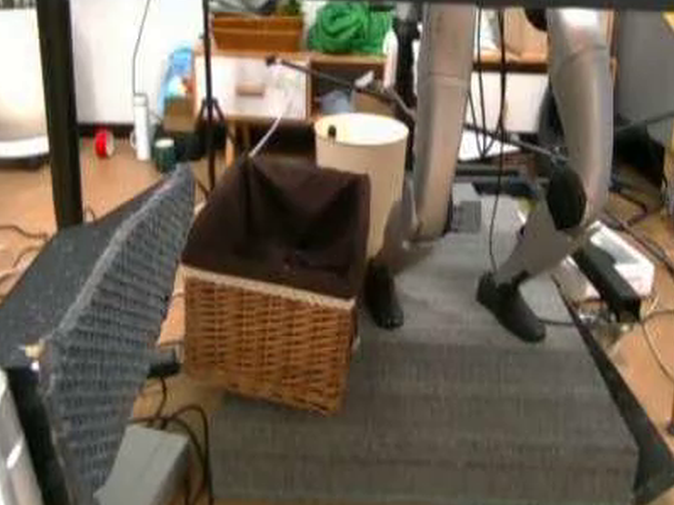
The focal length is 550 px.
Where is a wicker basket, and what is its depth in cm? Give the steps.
Position in the image: (269, 342)
Edge pixels: (187, 325), (349, 359)
Span in the image = √((349 - 187)² + (359 - 325)²) = 166 px
Physical span ≈ 29.4 cm
Depth = focal length × physical span / span in the image = 550 × 29.4 / 166 = 97.4 cm
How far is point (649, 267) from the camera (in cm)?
156.9
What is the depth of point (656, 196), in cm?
213.0
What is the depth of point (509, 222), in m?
1.731
